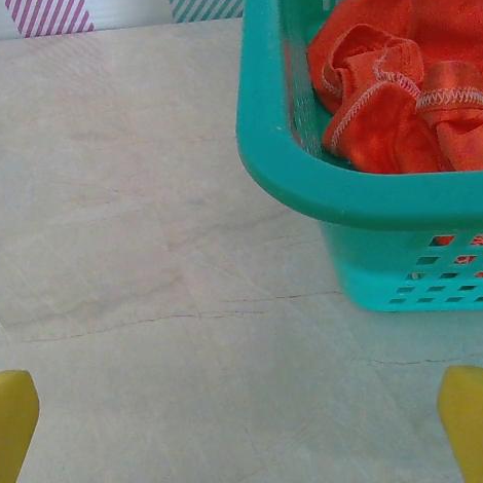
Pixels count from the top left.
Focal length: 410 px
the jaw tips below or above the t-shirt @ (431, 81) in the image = Below.
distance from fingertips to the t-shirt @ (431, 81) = 0.164 m.
